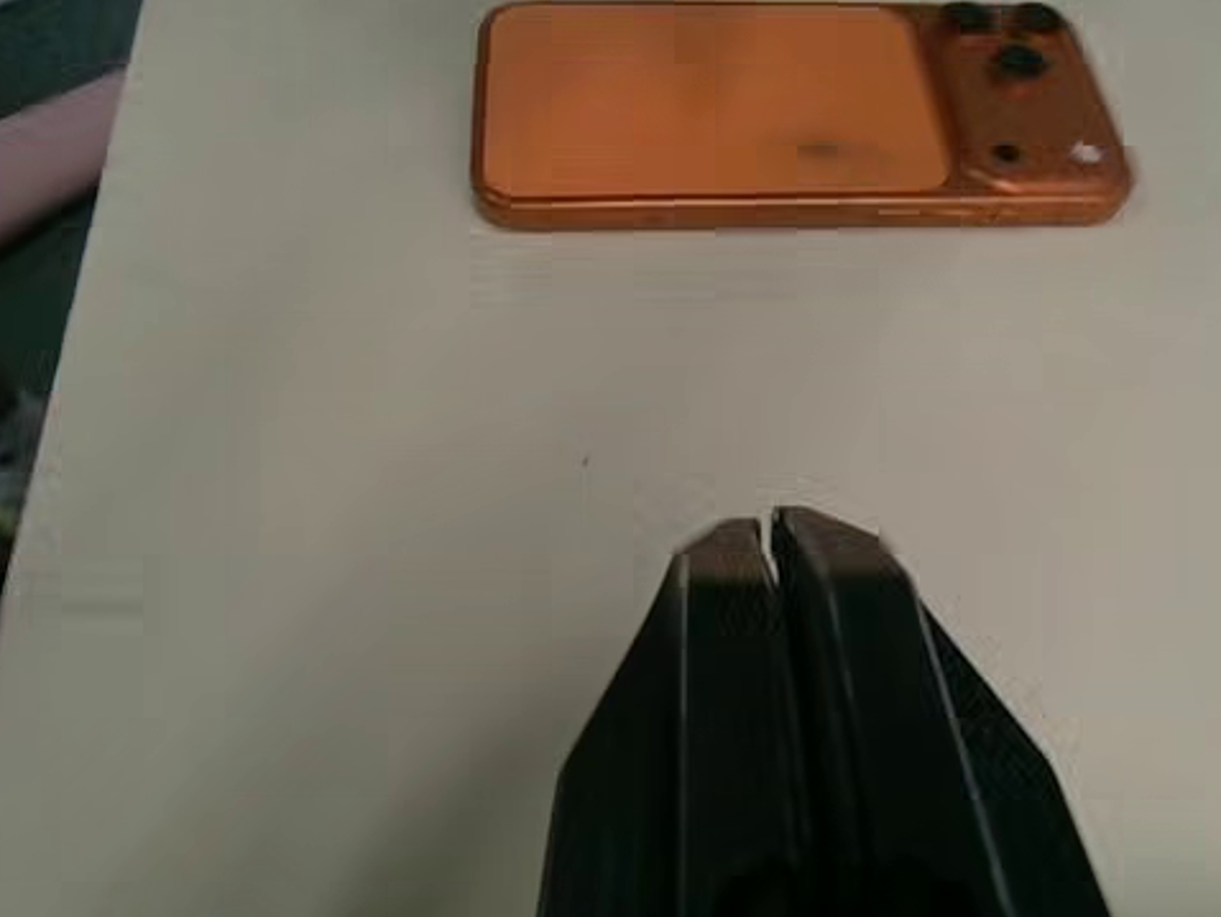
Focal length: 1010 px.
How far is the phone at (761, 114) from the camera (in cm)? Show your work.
Real span ≈ 15.4 cm
Edges: (473, 114), (1109, 114)
Span in the image = 1109 - 473 = 636 px
Distance from the camera = focal length · real span / span in the image = 1010 · 15.4 / 636 = 24.5 cm
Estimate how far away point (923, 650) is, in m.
0.068
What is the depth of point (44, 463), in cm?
19.6
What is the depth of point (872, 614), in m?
0.070
